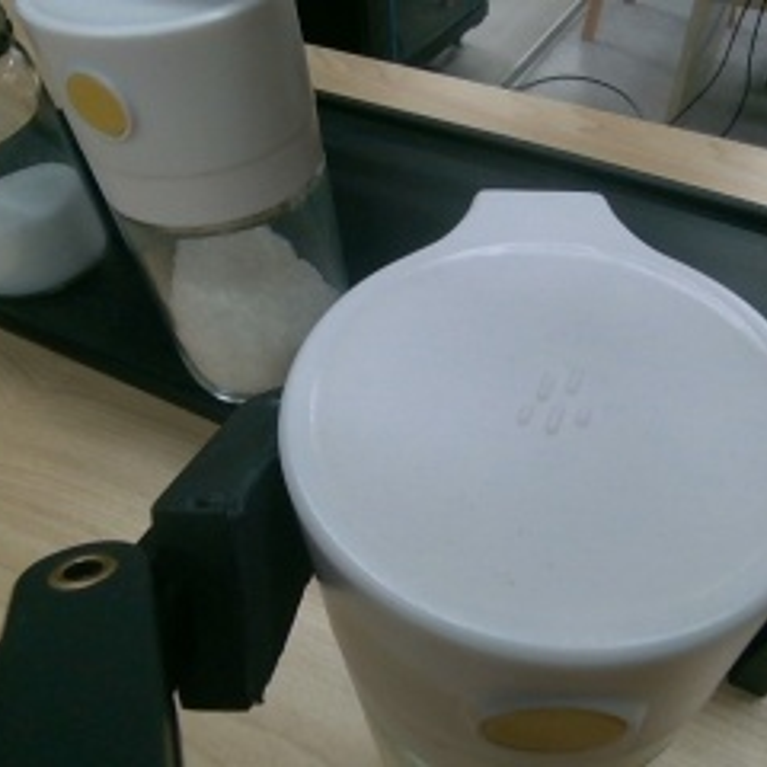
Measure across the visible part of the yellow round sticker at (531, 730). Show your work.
Actual size ~ 1.5 cm
Edges: (480, 730), (624, 730)
Size in pixels = 624 - 480 = 144 px
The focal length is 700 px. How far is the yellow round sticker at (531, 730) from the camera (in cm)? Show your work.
Distance from the camera = focal length * actual size / size in pixels = 700 * 1.5 / 144 = 7.3 cm
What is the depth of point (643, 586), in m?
0.063
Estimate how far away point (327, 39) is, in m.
1.443
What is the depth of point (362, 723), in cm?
18.4
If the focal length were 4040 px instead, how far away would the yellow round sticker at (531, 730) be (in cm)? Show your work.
Distance from the camera = focal length * actual size / size in pixels = 4040 * 1.5 / 144 = 42.1 cm
